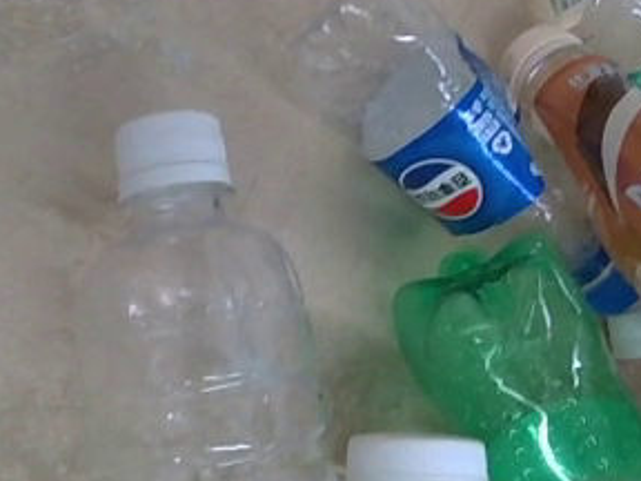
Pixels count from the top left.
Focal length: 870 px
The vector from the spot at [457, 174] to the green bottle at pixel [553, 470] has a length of 9.1 cm.
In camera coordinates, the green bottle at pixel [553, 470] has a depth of 25.8 cm.
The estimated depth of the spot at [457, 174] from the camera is 27.4 cm.
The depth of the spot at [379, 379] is 29.6 cm.
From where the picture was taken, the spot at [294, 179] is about 29.5 cm away.
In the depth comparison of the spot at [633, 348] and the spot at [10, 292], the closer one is the spot at [10, 292].
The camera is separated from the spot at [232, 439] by 23.9 cm.
